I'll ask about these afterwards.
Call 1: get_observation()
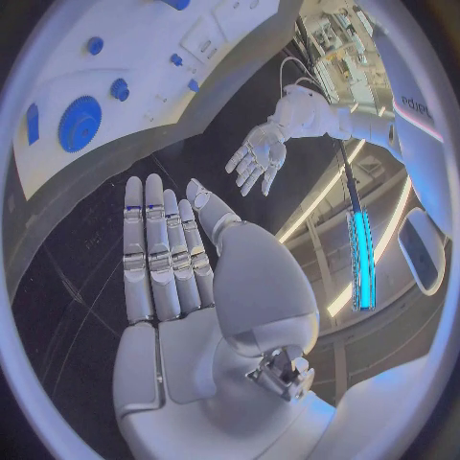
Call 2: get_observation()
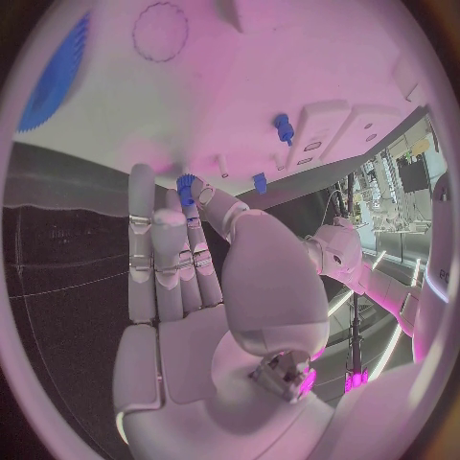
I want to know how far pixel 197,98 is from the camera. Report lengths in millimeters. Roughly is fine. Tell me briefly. Pixel 197,98 has a depth from the camera of 61 millimeters.
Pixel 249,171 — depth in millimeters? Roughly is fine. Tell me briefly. In camera coordinates, pixel 249,171 has a depth of 184 millimeters.
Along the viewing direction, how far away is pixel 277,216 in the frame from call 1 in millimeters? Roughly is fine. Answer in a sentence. The estimated depth of pixel 277,216 in the frame from call 1 from the camera is 1227 millimeters.
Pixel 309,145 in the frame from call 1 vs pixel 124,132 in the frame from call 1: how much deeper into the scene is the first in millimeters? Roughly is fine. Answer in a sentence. Seen from the camera, pixel 309,145 in the frame from call 1 lies further off than pixel 124,132 in the frame from call 1 by about 850 millimeters.
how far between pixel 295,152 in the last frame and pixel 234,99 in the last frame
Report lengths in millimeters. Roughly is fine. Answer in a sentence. Pixel 295,152 in the last frame and pixel 234,99 in the last frame are 107 millimeters apart.
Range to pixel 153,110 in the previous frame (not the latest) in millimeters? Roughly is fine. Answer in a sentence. From the look of it, pixel 153,110 in the previous frame (not the latest) is 199 millimeters from the camera.
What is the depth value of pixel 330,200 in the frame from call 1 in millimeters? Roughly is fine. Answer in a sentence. The camera is separated from pixel 330,200 in the frame from call 1 by 2695 millimeters.
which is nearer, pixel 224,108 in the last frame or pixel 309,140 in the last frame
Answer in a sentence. Of pixel 224,108 in the last frame and pixel 309,140 in the last frame, the lower depth value goes to pixel 224,108 in the last frame.
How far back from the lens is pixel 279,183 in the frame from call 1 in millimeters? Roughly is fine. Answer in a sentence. Along the camera's viewing axis, pixel 279,183 in the frame from call 1 is 1097 millimeters out.
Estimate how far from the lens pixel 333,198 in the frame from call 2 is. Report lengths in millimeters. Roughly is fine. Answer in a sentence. Pixel 333,198 in the frame from call 2 lies at roughly 575 millimeters from the camera.
